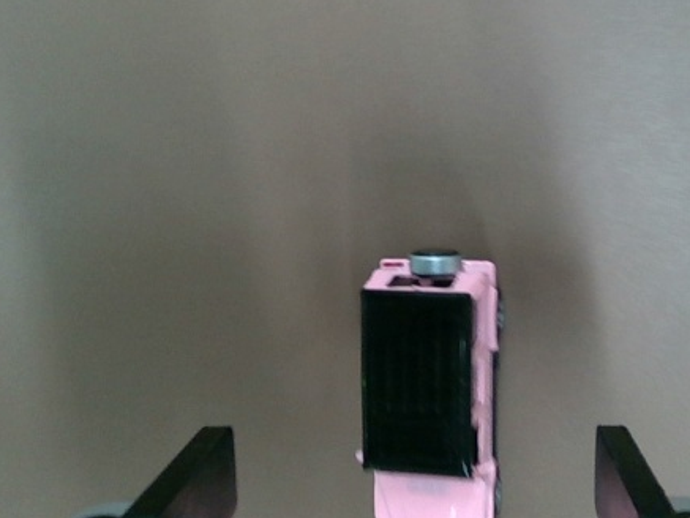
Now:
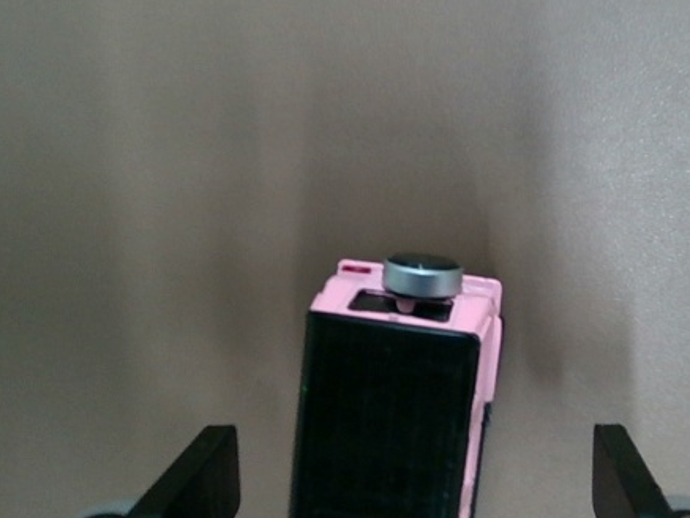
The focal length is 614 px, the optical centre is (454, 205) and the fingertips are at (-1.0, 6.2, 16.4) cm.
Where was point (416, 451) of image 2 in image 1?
[439, 374]
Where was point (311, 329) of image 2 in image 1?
[364, 301]
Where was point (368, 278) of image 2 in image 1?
[401, 269]
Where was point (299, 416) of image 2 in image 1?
[362, 360]
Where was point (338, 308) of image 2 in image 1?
[380, 286]
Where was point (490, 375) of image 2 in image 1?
[490, 327]
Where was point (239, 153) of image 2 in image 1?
[306, 188]
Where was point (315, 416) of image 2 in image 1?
[372, 359]
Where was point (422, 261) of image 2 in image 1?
[434, 251]
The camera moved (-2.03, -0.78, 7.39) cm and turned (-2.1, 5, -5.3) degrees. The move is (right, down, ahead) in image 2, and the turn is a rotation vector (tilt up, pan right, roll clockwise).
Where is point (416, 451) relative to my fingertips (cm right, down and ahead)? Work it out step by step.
Same point in image 1: (439, 374)
Lens distortion: small
Without the rotation = (439, 374) rotated by (2.1, -5, 5.3) degrees = (371, 347)
Shift in y = 347 − 451 = -104 px
Pixels from centre = 347 − 205 = 142 px
Depth = (focal length × move down − pixels from centre × move ahead) / shift = (614 × (-0.78) − 142 × 7.39) / (-104) = (-478.92 − 1049.38) / (-104) = -1528.3 / (-104) = 14.7 cm
Right of the camera = (x − centre x) × depth / focal length = (416 − 454) × 14.7 / 614 = -0.9 cm
Down from the camera = (y − centre y) × depth / focal length = (451 − 205) × 14.7 / 614 = 5.9 cm
Offset = (right, down, depth) − fingertips = (-0.9, 5.9, 14.7) − (-1.0, 6.2, 16.4) = (0.1, -0.3, -1.7) cm
Would closing now pinch that exact spot? yes
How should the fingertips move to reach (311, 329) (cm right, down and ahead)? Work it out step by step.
Same point in image 1: (364, 301)
Lens distortion: small
Without the rotation = (364, 301) rotated by (2.1, -5, 5.3) degrees = (301, 268)
Shift in y = 268 − 329 = -61 px
Pixels from centre = 268 − 205 = 63 px
Depth = (focal length × move down − pixels from centre × move ahead) / shift = (614 × (-0.78) − 63 × 7.39) / (-61) = (-478.92 − 465.57) / (-61) = -944.49 / (-61) = 15.5 cm
Right of the camera = (x − centre x) × depth / focal length = (311 − 454) × 15.5 / 614 = -3.6 cm
Down from the camera = (y − centre y) × depth / focal length = (329 − 205) × 15.5 / 614 = 3.1 cm
Offset = (right, down, depth) − fingertips = (-3.6, 3.1, 15.5) − (-1.0, 6.2, 16.4) = (-2.6, -3.1, -0.9) cm
Would closing now pinch that exact spot? no
